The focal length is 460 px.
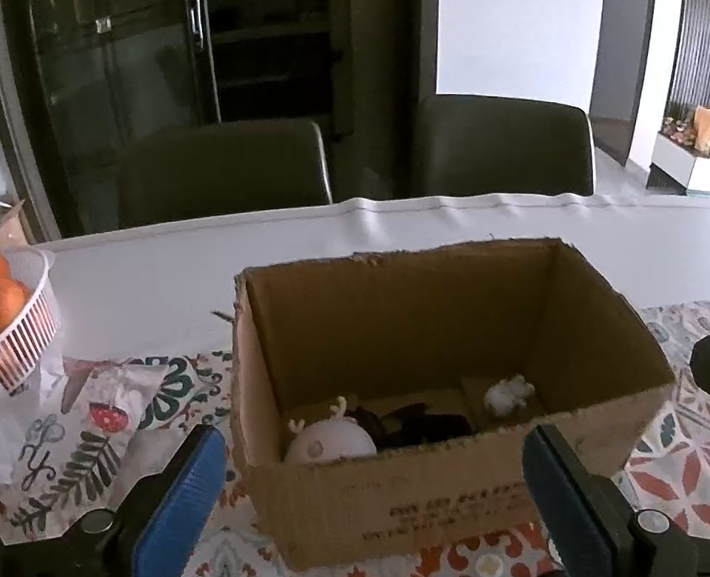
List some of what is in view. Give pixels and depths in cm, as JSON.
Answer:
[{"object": "cardboard box", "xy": [455, 401], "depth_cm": 37.3}, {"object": "bench", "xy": [455, 230], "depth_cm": 61.8}]

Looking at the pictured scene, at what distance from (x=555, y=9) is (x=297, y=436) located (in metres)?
1.551

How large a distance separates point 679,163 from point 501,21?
1664 mm

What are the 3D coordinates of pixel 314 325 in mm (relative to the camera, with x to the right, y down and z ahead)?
(-28, 26, 319)

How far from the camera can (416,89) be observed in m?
1.408

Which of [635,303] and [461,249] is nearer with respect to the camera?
[461,249]

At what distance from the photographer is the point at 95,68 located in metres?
1.282

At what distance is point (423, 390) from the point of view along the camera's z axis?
1.254 feet

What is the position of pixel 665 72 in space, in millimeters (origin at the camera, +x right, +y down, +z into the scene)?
(1898, -1377, 2097)

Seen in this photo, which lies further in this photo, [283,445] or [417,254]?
[283,445]

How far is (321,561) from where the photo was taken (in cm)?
26.0

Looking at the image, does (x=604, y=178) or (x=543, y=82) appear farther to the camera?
(x=604, y=178)

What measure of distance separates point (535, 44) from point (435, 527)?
5.036 feet

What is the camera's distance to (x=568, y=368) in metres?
0.321

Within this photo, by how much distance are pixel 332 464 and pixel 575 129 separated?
87.9 cm

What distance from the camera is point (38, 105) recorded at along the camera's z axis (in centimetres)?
129.2

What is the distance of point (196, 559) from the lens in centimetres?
27.4

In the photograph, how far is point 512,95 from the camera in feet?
4.613
